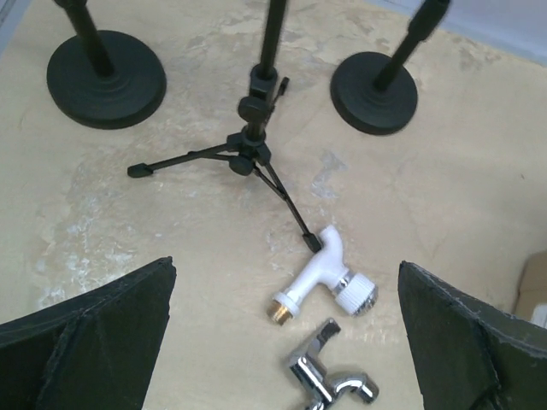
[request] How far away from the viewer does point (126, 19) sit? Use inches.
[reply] 16.6 inches.
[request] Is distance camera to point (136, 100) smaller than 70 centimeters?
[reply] Yes.
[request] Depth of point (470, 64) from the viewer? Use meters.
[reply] 0.483 meters.
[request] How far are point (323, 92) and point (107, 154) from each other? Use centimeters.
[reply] 24.4 centimeters.
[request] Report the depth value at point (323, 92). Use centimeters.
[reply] 43.3 centimeters.
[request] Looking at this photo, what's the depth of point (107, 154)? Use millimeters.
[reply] 375 millimeters.
